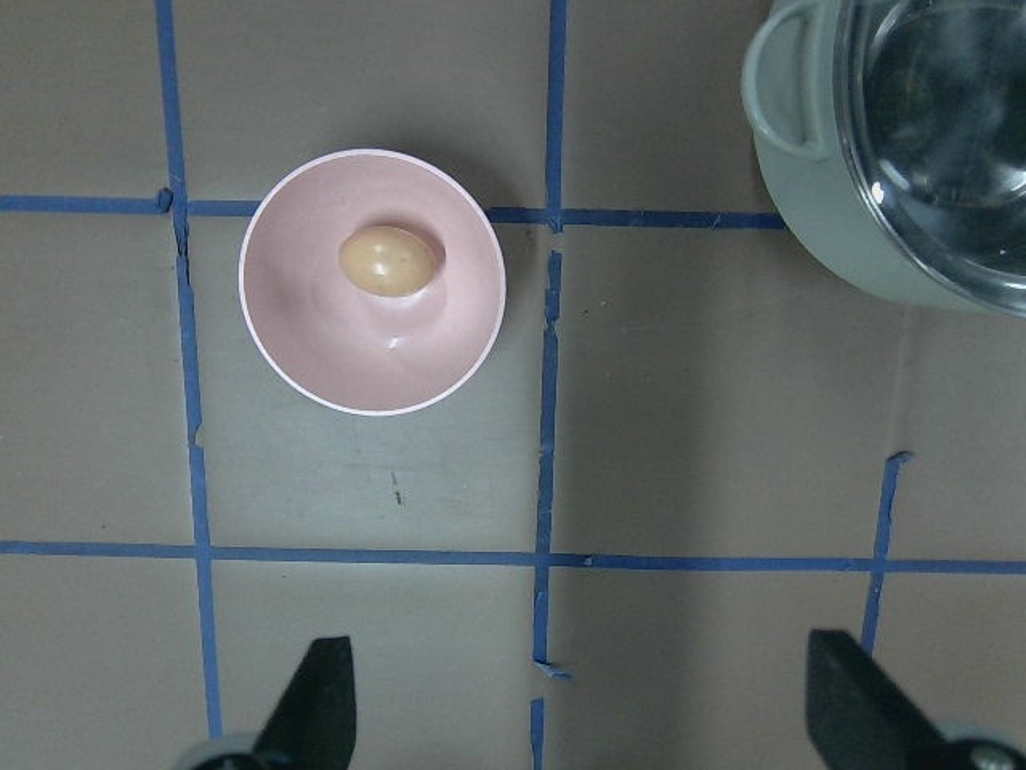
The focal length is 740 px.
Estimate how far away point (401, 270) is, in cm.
45.0
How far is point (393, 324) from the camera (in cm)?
48.4
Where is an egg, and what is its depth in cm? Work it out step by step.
Location: (387, 260)
Opposite edges: (339, 261), (436, 261)
Span in pixels = 436 − 339 = 97 px
True span ≈ 6.0 cm
Distance from the camera = focal length × true span / span in pixels = 740 × 6.0 / 97 = 45.8 cm
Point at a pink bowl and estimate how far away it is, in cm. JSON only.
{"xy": [358, 352], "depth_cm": 47.9}
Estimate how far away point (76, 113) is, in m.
0.46
